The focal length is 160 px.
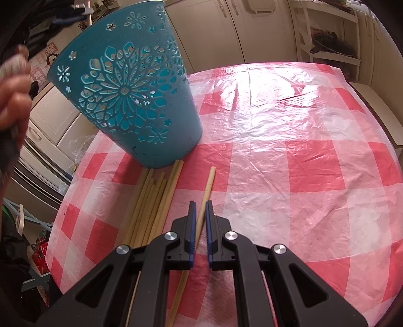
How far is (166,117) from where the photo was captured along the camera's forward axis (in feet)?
0.43

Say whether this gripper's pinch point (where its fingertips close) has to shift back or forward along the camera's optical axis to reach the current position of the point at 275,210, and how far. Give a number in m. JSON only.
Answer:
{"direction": "back", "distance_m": 0.021}

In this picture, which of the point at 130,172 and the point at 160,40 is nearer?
the point at 160,40

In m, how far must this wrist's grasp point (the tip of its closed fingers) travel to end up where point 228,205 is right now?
0.02

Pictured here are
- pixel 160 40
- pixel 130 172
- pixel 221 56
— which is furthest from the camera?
pixel 221 56

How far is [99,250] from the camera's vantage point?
0.449 feet

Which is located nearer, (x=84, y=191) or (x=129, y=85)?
(x=129, y=85)

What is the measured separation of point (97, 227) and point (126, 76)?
0.588ft

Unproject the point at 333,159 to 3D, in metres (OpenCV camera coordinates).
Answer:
(0.125, -0.008, 0.107)

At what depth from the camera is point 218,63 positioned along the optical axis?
0.88m

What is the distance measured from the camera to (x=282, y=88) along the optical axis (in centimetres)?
18.6

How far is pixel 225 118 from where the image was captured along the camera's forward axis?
0.19m

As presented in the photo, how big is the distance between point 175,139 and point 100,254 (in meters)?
0.16

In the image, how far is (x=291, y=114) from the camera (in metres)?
0.15

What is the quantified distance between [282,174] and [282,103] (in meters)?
0.11

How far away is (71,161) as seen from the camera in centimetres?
75.2

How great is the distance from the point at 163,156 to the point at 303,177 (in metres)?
0.14

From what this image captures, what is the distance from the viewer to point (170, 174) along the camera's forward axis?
164 mm

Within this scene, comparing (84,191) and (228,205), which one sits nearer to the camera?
(228,205)

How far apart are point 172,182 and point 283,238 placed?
0.12 m

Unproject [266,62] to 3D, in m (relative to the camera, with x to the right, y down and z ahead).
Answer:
(0.425, -0.704, 0.779)

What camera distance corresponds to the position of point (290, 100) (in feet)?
0.55

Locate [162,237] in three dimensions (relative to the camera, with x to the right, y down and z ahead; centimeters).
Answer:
(-2.1, 3.8, 7.7)

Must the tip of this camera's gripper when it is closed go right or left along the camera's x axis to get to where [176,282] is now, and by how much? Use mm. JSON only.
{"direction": "left", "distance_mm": 22}

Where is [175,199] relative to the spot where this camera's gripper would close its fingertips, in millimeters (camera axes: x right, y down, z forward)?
(-26, -7, 18)

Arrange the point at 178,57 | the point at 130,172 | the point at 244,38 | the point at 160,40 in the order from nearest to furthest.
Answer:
the point at 160,40, the point at 178,57, the point at 130,172, the point at 244,38

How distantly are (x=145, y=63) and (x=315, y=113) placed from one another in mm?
187
